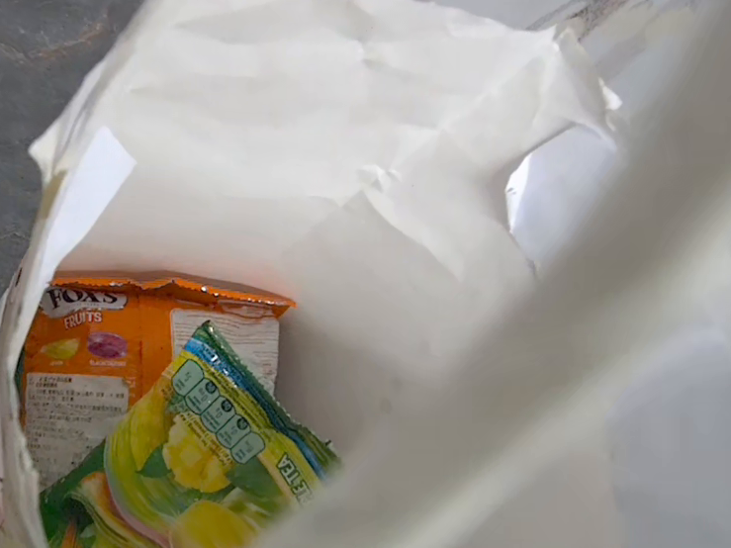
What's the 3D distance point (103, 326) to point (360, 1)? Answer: 0.179 metres
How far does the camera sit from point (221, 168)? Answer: 0.231 metres
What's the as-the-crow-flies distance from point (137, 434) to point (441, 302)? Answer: 0.130 metres
